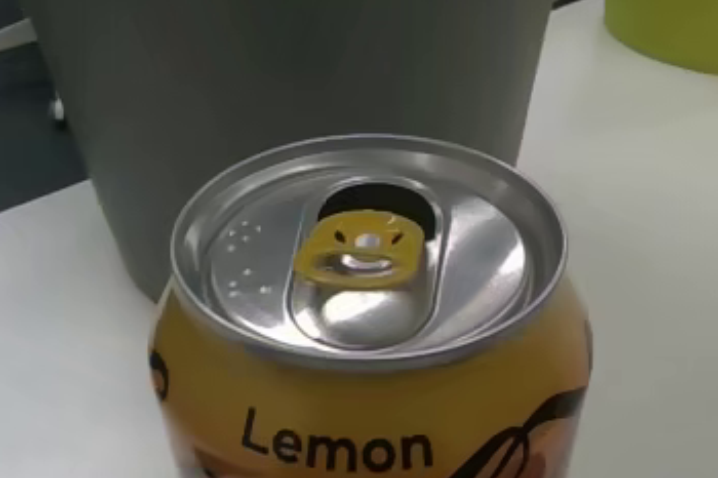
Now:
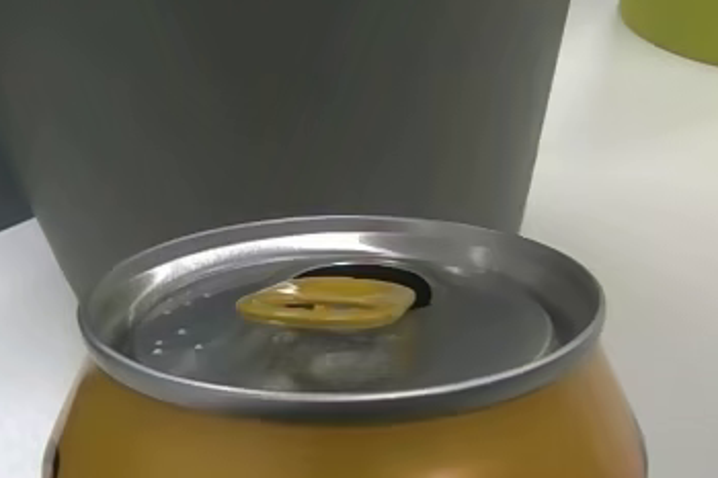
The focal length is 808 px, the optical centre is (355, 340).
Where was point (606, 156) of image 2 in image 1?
[588, 144]
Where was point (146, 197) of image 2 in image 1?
[195, 144]
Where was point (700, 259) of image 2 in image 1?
[668, 230]
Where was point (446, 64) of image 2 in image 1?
[450, 38]
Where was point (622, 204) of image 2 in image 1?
[601, 184]
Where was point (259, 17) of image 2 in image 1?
out of view
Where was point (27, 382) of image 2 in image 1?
[72, 319]
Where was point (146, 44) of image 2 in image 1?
[207, 9]
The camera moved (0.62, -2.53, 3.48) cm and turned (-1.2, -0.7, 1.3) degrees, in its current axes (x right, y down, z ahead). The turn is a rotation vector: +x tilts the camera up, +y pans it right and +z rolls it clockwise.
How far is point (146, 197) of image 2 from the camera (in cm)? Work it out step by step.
Same point in image 1: (195, 144)
Lens distortion: small
Without the rotation = (195, 144) rotated by (1.2, 0.7, -1.3) degrees = (200, 130)
Disparity in y = 130 − 197 = -67 px
Pixels from centre = 130 − 340 = -210 px
Depth = (focal length × move down − pixels from centre × move ahead) / disparity = (808 × (-2.53) − (-210) × 3.48) / (-67) = (-2044.24 − (-730.8)) / (-67) = -1313.44 / (-67) = 19.6 cm
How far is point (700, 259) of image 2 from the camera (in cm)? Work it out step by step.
Same point in image 1: (668, 230)
Lens distortion: small
Without the rotation = (668, 230) rotated by (1.2, 0.7, -1.3) degrees = (678, 205)
Disparity in y = 205 − 259 = -54 px
Pixels from centre = 205 − 340 = -135 px
Depth = (focal length × move down − pixels from centre × move ahead) / disparity = (808 × (-2.53) − (-135) × 3.48) / (-54) = (-2044.24 − (-469.8)) / (-54) = -1574.44 / (-54) = 29.2 cm
